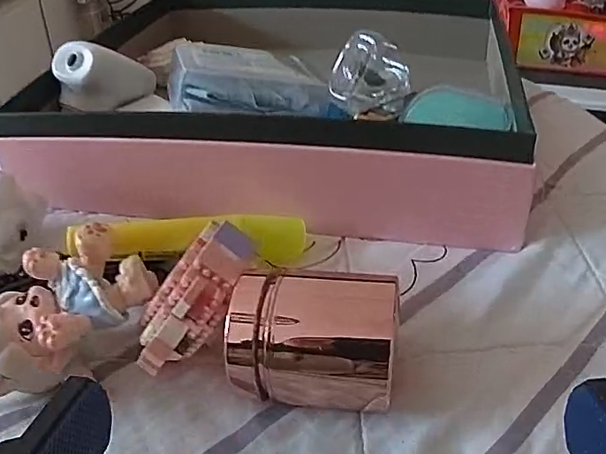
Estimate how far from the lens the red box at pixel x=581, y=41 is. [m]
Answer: around 1.157 m
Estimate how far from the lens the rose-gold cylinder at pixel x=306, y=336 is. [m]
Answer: around 0.159 m
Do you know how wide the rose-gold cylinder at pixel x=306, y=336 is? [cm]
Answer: around 5.2 cm
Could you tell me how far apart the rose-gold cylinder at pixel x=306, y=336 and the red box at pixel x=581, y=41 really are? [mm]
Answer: around 1262 mm
